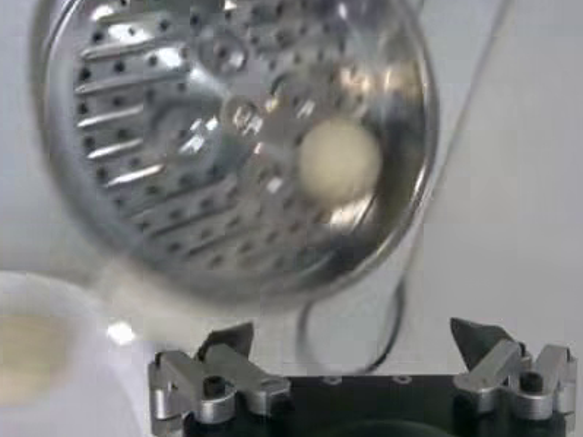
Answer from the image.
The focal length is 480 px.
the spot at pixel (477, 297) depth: 64cm
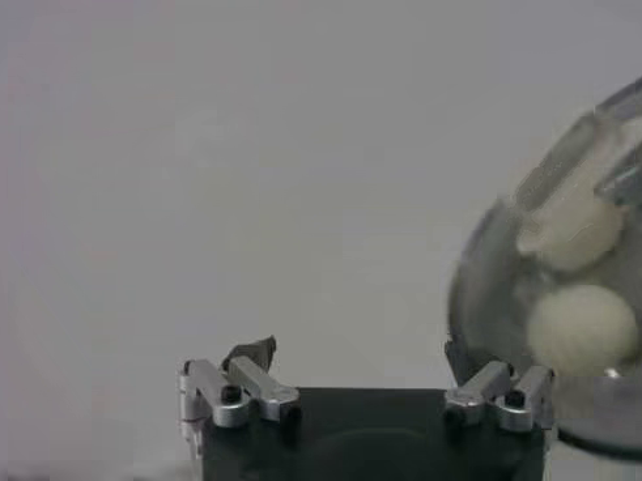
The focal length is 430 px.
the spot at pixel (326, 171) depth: 60cm
